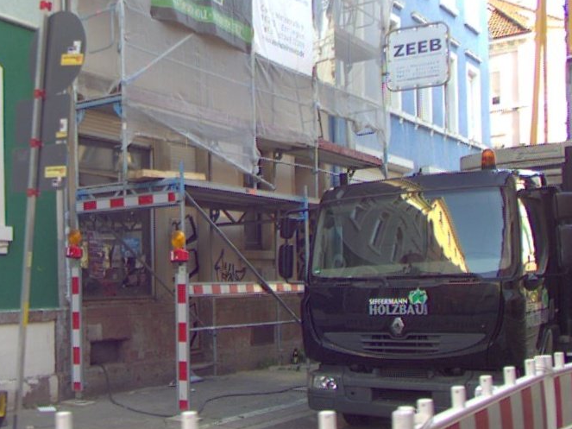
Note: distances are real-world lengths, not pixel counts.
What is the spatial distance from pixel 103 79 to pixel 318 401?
4.67m

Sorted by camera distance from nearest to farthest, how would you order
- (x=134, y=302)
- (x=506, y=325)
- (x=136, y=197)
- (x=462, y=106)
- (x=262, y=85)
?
(x=506, y=325) → (x=136, y=197) → (x=134, y=302) → (x=262, y=85) → (x=462, y=106)

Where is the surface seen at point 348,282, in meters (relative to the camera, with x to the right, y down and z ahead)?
(0.58, 0.65, 8.80)

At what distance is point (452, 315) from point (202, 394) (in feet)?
12.1

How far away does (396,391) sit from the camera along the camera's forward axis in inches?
347

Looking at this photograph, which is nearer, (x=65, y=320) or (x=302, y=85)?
(x=65, y=320)

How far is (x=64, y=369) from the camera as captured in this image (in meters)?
9.88

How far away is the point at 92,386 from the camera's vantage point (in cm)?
1026

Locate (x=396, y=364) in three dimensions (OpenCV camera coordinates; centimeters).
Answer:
(103, 142, 885)

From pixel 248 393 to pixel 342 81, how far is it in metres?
8.44

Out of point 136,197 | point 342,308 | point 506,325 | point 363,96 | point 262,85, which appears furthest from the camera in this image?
point 363,96

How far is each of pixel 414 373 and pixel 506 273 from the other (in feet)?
4.05

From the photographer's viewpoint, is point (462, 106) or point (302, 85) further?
point (462, 106)

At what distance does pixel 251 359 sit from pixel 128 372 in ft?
10.8

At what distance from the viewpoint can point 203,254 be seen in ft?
43.4

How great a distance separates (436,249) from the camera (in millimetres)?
9843

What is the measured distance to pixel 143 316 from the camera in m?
11.4

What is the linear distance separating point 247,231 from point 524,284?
6.56 metres

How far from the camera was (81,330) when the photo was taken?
32.1 ft

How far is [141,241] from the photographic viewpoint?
39.4ft

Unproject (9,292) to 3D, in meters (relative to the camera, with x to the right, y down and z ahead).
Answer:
(-3.06, 0.83, 9.22)

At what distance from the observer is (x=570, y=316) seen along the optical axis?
31.3 feet

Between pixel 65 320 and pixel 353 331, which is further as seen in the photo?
pixel 65 320
